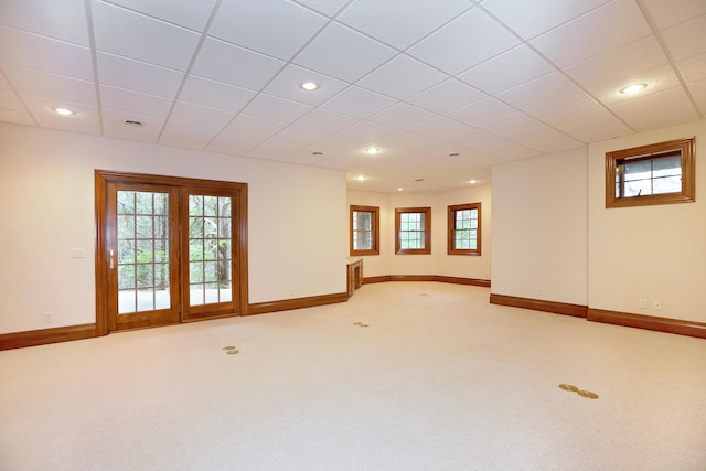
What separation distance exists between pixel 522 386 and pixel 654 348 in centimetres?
216

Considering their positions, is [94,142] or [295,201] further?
[295,201]

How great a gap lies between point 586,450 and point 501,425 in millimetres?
463

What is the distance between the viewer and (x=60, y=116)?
3.68 meters

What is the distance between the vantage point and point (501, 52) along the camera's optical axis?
2.47 meters

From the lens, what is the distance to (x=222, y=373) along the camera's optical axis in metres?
3.10

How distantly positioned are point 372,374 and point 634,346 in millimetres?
3090

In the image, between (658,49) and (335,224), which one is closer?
(658,49)

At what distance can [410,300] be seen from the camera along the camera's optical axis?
6.75m

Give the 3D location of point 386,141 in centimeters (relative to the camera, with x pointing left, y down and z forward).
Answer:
(-48, -133, 470)

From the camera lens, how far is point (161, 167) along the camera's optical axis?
15.7ft

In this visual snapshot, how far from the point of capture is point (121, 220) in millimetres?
4562

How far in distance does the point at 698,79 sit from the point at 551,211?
275 centimetres

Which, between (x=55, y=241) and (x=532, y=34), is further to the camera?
(x=55, y=241)

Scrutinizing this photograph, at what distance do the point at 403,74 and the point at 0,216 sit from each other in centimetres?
479

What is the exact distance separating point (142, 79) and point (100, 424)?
2693 mm

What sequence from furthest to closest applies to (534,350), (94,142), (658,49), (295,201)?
(295,201) → (94,142) → (534,350) → (658,49)

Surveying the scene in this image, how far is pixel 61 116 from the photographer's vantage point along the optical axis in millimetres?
3678

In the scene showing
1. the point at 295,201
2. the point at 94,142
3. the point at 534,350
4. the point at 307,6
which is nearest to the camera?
the point at 307,6

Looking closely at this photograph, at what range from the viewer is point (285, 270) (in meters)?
5.86

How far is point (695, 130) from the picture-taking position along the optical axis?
4031 mm

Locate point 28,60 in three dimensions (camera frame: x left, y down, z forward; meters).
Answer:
(2.47, -1.33, 2.51)

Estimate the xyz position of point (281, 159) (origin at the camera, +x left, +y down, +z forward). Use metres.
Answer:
(1.22, -1.31, 5.68)
